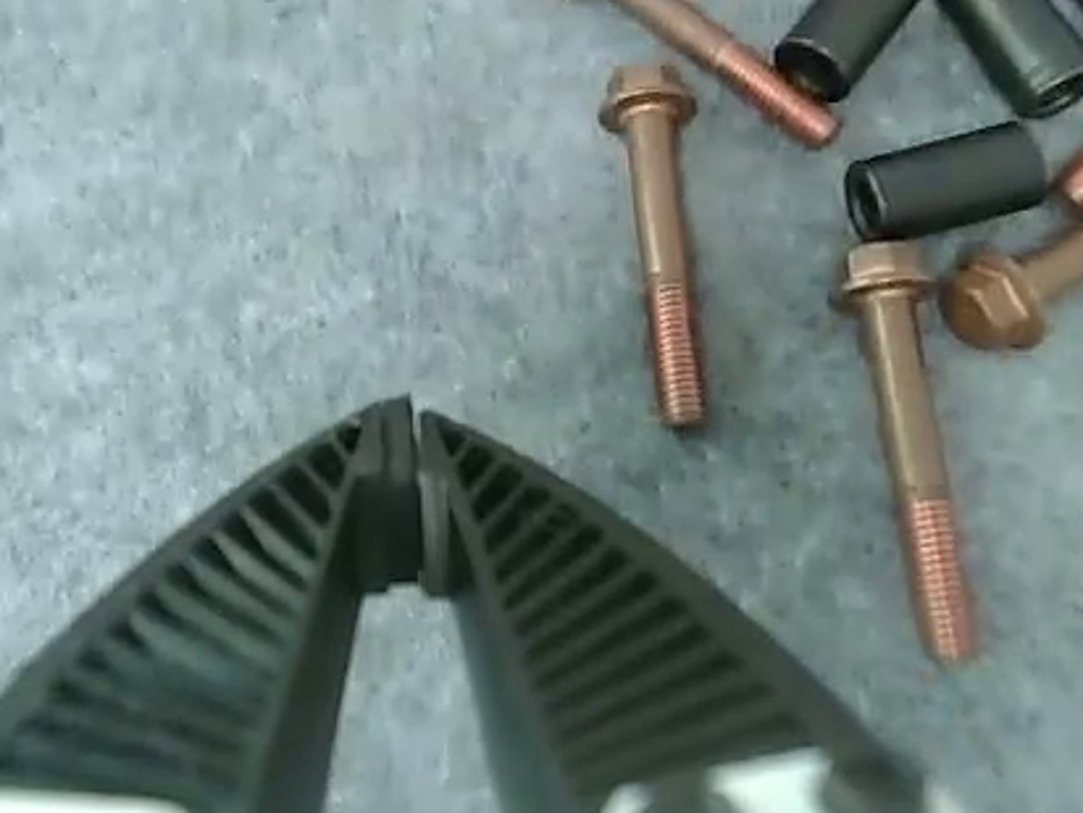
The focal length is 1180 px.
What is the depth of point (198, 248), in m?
0.252
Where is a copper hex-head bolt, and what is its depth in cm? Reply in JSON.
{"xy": [887, 280], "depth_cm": 22.0}
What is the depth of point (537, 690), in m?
0.089
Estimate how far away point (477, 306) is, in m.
0.241
